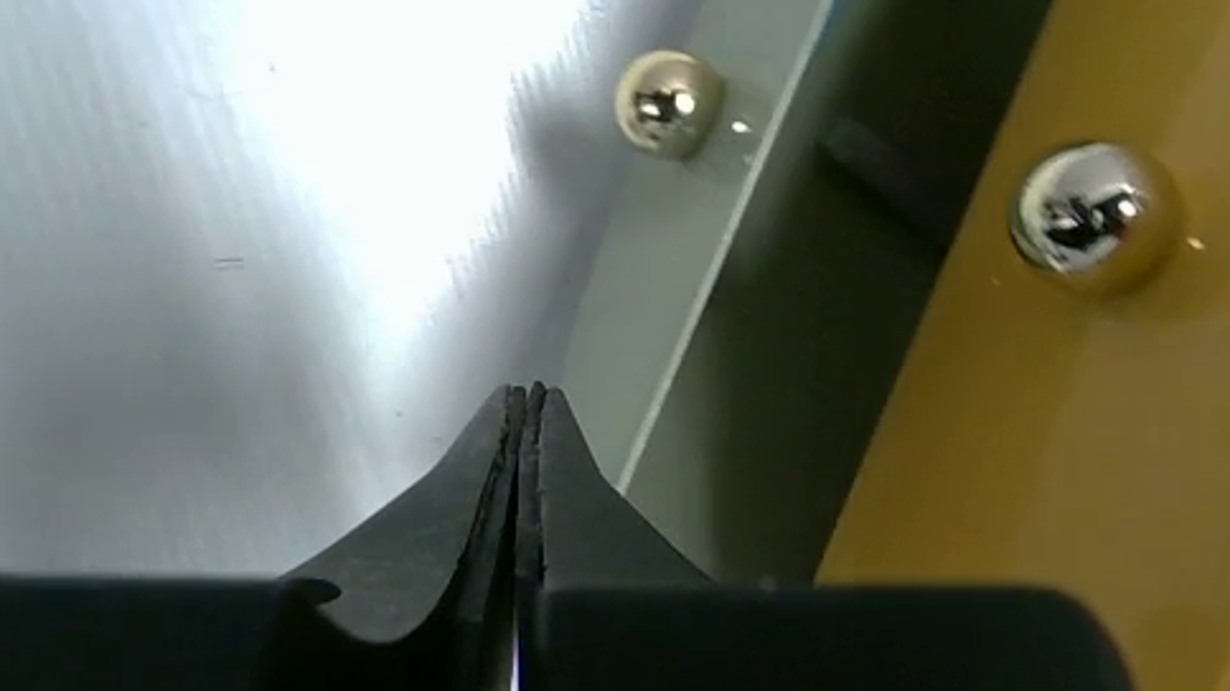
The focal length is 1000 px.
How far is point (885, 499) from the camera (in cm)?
17.5
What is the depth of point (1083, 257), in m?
0.143
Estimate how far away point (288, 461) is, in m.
0.258
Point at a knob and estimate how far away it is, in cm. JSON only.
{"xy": [1096, 219], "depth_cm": 14.1}
